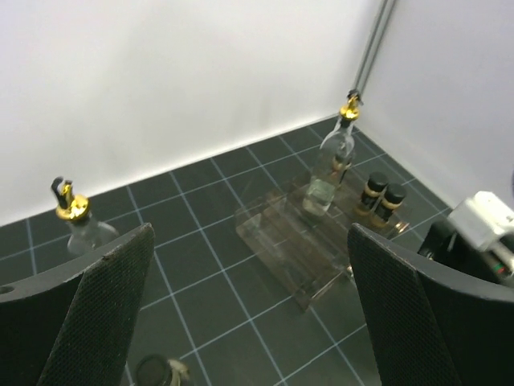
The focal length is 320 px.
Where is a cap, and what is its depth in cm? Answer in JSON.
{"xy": [72, 208], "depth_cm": 36.4}
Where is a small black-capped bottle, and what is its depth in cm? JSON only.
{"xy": [395, 193], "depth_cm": 63.4}
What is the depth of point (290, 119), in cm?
90.2
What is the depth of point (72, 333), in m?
0.083
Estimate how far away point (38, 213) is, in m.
0.664
